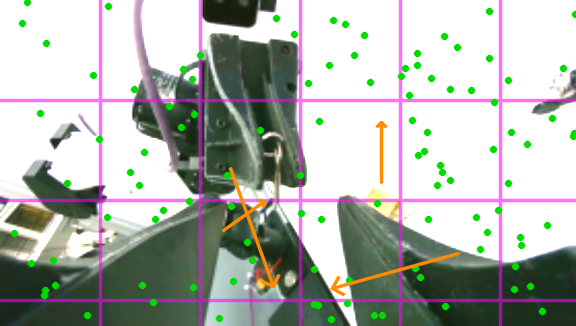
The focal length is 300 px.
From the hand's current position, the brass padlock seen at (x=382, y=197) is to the right.
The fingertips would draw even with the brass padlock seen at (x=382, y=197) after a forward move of 16.6 cm.
